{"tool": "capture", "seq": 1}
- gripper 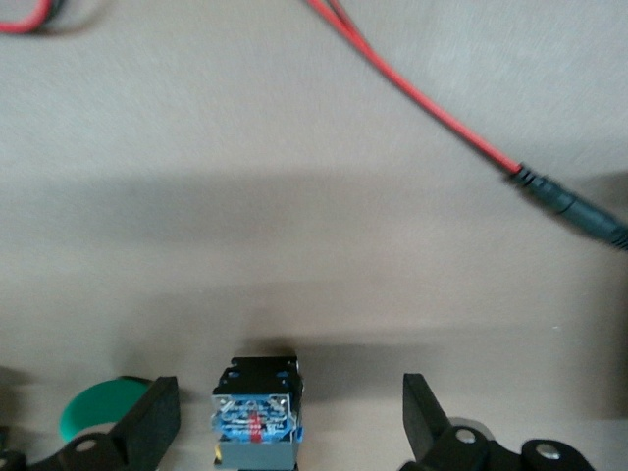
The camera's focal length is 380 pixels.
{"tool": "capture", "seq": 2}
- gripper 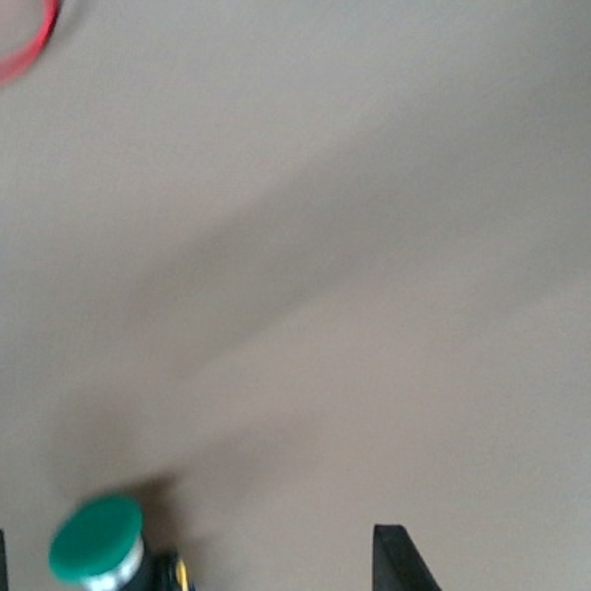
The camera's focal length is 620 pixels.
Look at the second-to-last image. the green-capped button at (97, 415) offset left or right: Left by 3.5 inches.
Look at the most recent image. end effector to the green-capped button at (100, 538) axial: 2.6 inches.
